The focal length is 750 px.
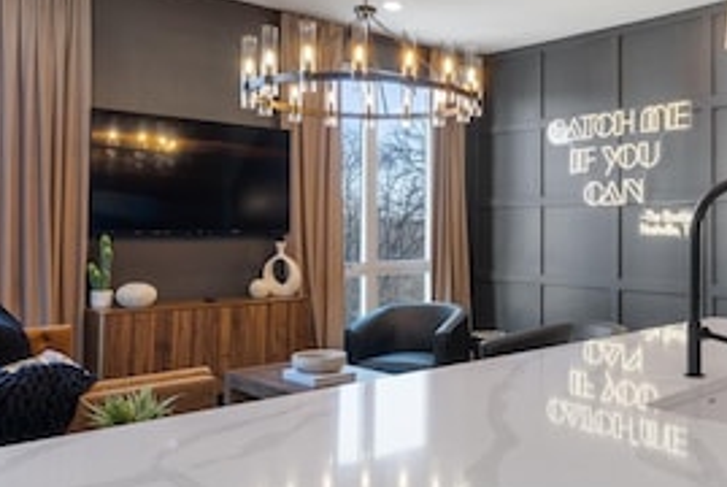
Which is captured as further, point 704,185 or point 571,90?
point 571,90

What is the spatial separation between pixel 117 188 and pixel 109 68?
76cm

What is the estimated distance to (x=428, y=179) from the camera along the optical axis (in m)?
6.69

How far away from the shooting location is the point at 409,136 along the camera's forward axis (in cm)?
661

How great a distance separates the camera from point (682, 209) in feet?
16.8

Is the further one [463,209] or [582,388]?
[463,209]

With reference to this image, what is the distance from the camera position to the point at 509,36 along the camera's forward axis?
6167 mm

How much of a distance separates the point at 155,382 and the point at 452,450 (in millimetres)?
2920

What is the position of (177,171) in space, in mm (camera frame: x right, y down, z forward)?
(-1162, -485, 5341)

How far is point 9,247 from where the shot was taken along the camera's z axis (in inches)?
185

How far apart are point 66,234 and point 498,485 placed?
4334 mm

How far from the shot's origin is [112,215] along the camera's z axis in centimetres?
513

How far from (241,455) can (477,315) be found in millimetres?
5890

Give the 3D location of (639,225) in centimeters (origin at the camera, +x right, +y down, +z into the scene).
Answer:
(213, -13, 546)

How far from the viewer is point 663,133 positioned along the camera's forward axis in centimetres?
526

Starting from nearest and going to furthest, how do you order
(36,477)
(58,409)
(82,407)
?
(36,477) < (58,409) < (82,407)

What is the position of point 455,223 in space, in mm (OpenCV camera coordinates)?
(868, -186, 6709)

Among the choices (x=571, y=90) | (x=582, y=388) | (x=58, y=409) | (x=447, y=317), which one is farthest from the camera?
(x=571, y=90)

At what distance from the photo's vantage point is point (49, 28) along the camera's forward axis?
4820 mm

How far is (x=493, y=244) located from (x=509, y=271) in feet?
1.05

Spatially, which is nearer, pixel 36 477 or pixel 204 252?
pixel 36 477

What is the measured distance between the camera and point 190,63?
17.9 feet

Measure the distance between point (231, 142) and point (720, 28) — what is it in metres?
3.56
